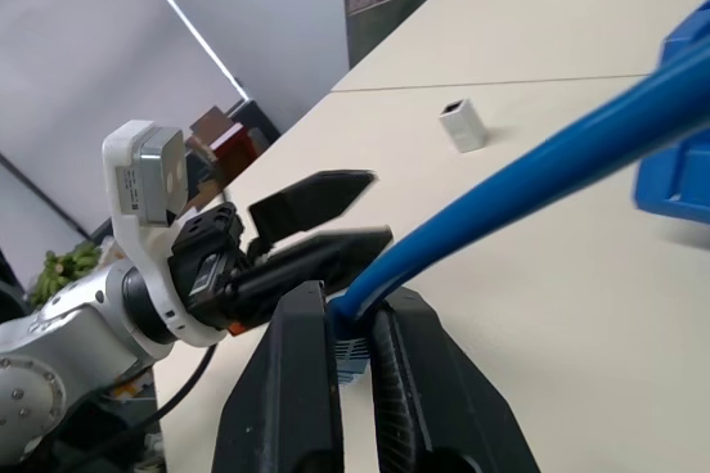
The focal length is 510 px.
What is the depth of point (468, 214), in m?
0.062
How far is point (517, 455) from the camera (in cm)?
6.0
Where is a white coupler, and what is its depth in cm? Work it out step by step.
Position in the image: (461, 124)
Endpoints: (448, 135), (479, 117)
Apparent size = sqrt((479 - 448)^2 + (135 - 117)^2) = 36 px
Actual size: about 2.4 cm
Distance from the camera = focal length * actual size / apparent size = 510 * 2.4 / 36 = 34.0 cm
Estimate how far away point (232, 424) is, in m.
0.064
